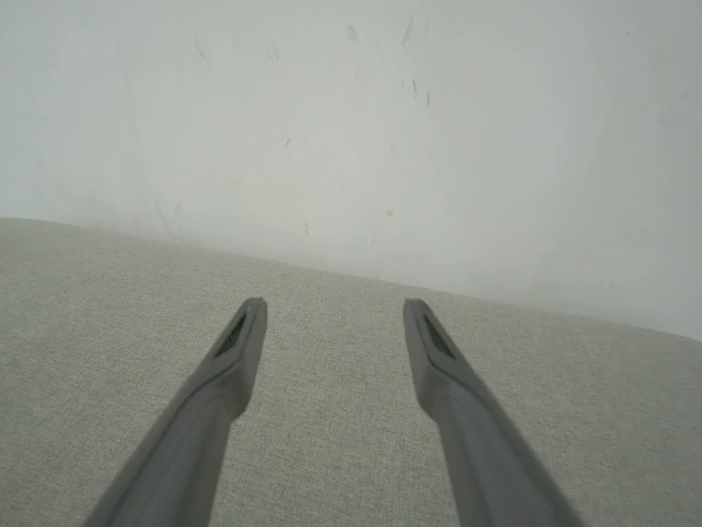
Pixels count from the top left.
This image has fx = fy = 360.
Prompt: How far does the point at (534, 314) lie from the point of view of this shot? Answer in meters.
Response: about 0.398m

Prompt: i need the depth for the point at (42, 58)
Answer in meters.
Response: about 0.531m

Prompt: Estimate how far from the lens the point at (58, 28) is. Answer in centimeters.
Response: about 50.2cm

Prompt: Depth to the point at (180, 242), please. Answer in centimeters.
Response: about 64.0cm

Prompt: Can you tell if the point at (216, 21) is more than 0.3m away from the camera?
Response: yep

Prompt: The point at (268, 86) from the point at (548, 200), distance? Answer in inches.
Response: about 15.0in

